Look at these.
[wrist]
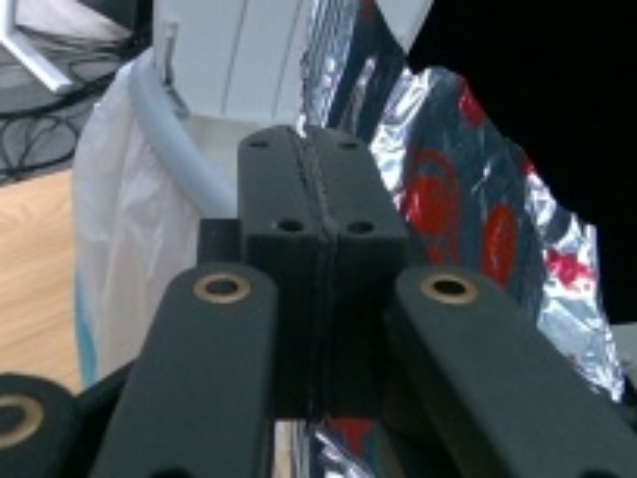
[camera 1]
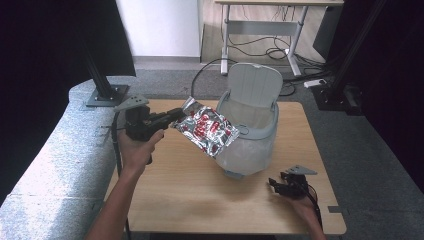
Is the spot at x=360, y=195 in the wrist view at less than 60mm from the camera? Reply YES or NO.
NO
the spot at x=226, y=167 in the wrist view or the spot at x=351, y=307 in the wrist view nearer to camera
The spot at x=351, y=307 in the wrist view
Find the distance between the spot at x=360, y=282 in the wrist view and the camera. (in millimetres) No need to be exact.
Around 90mm
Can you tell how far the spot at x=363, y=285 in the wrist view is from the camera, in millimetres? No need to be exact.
Around 90mm
